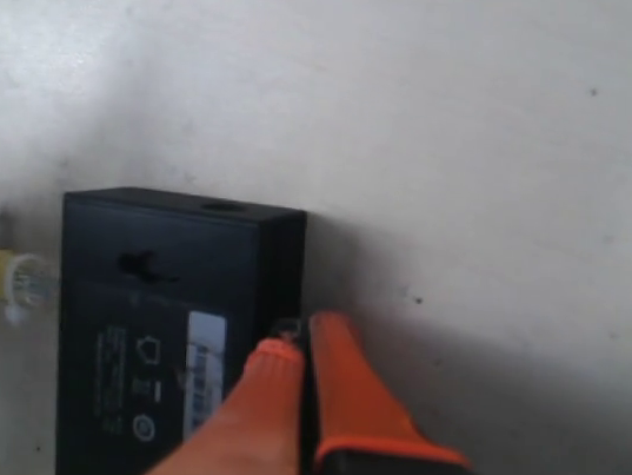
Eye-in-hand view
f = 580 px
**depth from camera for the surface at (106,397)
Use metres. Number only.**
0.118

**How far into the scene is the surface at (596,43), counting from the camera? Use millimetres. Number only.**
105

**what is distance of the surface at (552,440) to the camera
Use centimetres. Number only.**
11.8

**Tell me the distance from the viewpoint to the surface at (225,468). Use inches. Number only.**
2.7

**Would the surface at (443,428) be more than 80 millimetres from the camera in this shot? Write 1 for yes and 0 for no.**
1

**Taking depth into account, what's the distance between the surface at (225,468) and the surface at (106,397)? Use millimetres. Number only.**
60

